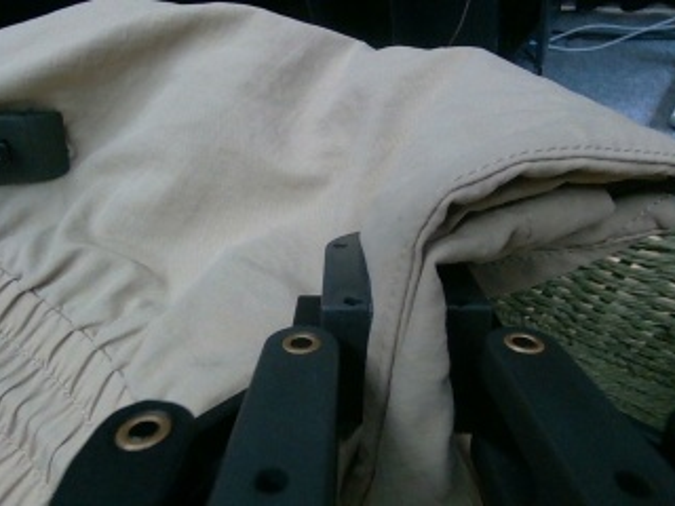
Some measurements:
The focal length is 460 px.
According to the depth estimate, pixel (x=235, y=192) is 15 cm from the camera.
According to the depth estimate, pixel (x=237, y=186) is 15 cm from the camera.
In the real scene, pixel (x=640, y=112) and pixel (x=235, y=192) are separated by 154 cm, point to point.
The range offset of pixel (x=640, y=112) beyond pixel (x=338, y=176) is 118 cm.
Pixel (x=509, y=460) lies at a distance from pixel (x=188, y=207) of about 13 cm.
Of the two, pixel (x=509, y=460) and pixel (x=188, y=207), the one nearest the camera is pixel (x=509, y=460).
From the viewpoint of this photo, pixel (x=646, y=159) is 8 cm away.
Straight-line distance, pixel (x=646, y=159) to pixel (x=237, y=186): 11 cm.
